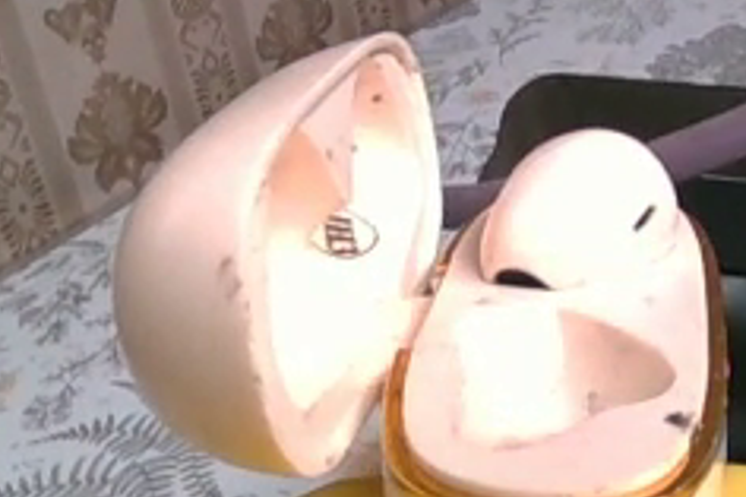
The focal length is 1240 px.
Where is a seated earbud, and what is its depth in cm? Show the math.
Position in the image: (586, 210)
Endpoints: (482, 237), (673, 181)
Apparent size = sqrt((673 - 482)**2 + (237 - 181)**2) = 199 px
Real size ~ 1.6 cm
Distance from the camera = focal length * real size / apparent size = 1240 * 1.6 / 199 = 10.0 cm
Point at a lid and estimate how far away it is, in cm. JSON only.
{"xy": [333, 128], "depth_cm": 9.9}
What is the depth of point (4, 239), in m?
0.669
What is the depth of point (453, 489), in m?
0.071
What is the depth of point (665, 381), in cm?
8.1
